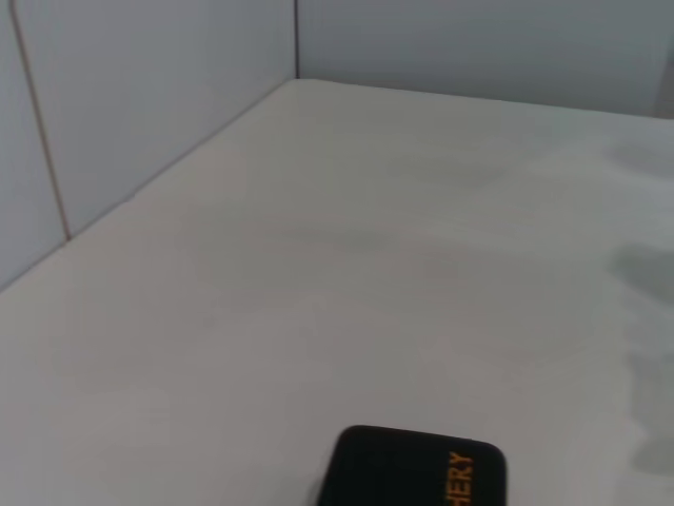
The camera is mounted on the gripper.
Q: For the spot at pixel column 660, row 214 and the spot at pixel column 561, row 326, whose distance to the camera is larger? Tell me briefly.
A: The spot at pixel column 660, row 214, by depth.
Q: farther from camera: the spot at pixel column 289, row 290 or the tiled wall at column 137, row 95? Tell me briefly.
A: Probably the tiled wall at column 137, row 95.
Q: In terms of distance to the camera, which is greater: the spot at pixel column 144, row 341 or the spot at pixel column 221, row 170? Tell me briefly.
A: Looks like the spot at pixel column 221, row 170.
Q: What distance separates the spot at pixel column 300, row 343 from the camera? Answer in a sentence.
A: It's roughly 12.5 inches from the lens.
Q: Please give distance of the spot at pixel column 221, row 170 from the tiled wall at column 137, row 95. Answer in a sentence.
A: I'd say 3.2 inches.
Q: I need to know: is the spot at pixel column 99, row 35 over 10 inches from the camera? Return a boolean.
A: True
